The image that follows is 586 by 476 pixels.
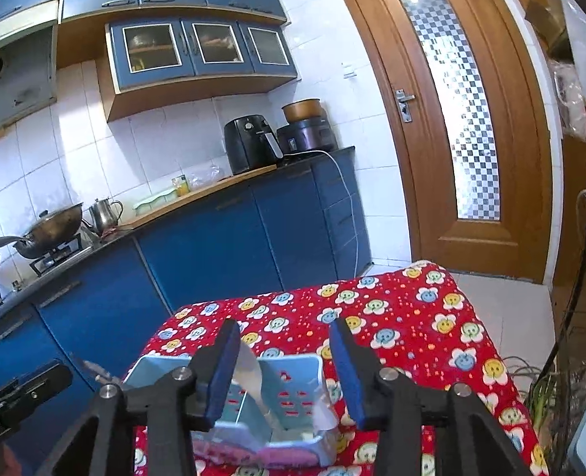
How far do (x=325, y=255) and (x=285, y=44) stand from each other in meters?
1.36

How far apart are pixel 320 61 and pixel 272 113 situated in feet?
1.71

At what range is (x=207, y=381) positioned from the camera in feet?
0.23

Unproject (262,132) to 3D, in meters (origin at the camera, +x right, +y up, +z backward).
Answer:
(-0.145, 0.520, -1.187)

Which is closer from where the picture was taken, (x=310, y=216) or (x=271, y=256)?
(x=271, y=256)

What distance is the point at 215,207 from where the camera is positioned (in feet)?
2.78

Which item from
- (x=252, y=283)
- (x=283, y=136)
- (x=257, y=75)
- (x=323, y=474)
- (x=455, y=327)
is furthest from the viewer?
(x=283, y=136)

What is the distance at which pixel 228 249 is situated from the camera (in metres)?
0.89

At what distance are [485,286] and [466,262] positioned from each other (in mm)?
188

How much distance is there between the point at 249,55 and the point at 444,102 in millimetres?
1029

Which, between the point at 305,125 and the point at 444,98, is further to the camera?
the point at 305,125

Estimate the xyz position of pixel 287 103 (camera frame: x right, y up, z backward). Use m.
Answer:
(-0.028, 0.913, -1.579)

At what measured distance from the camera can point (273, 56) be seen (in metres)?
1.26

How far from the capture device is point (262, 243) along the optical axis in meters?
1.01

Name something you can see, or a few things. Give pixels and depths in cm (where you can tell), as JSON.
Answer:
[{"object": "white fork", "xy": [257, 384], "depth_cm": 18.3}, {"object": "holder", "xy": [278, 426]}]

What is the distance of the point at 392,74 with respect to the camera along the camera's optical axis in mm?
1084

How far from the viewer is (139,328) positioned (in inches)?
25.69

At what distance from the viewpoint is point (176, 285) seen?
75.0cm
